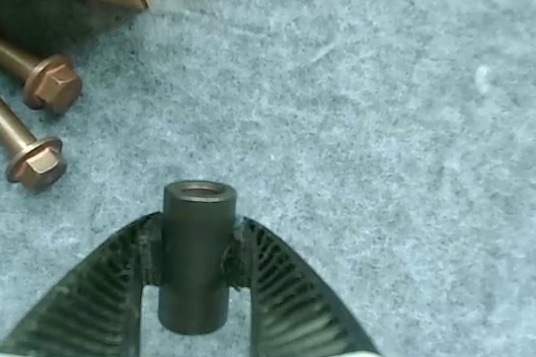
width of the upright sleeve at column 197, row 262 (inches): 0.6
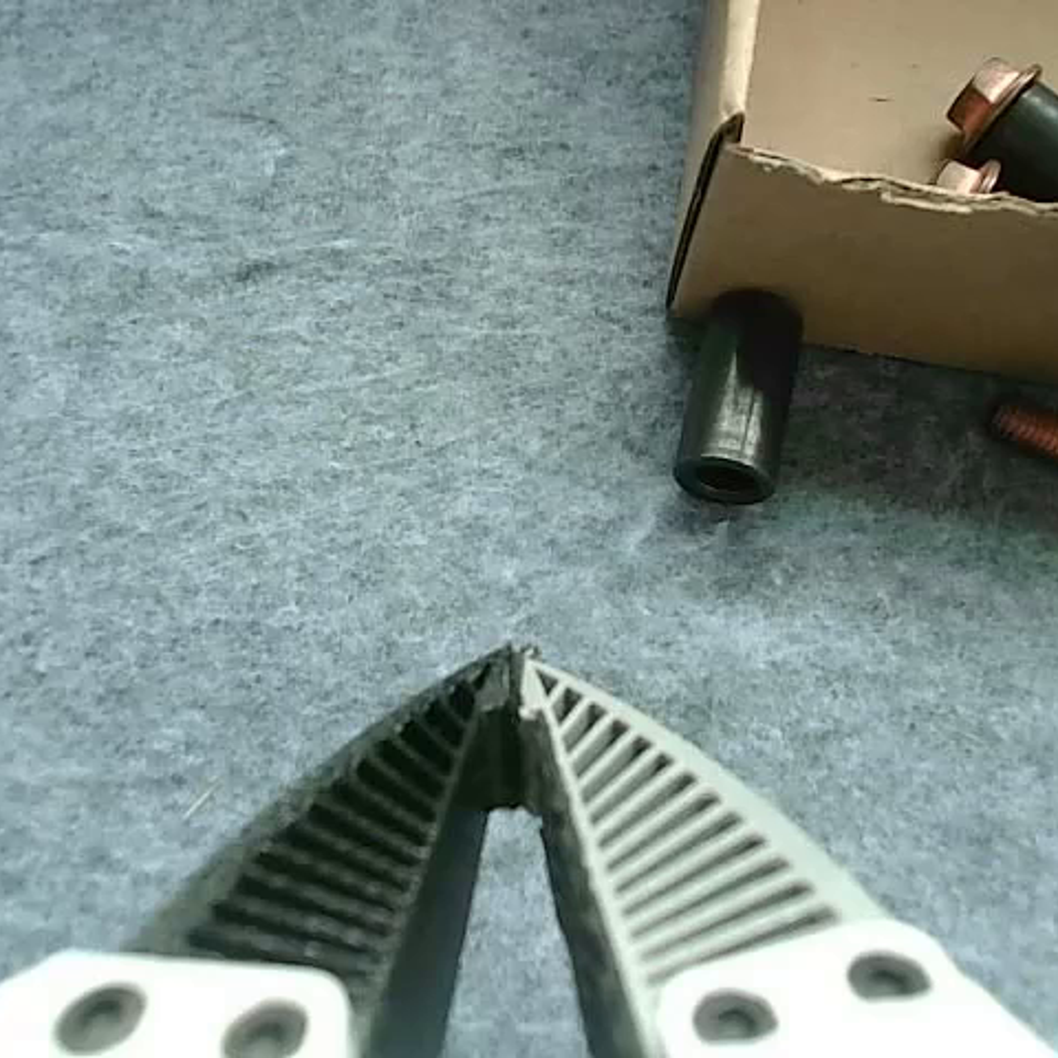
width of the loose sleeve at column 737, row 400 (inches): 0.7
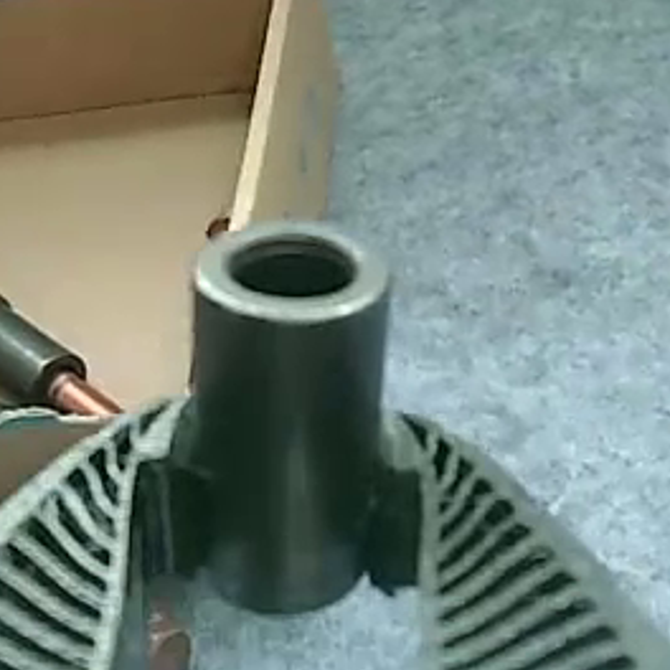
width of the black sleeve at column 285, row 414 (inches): 0.7
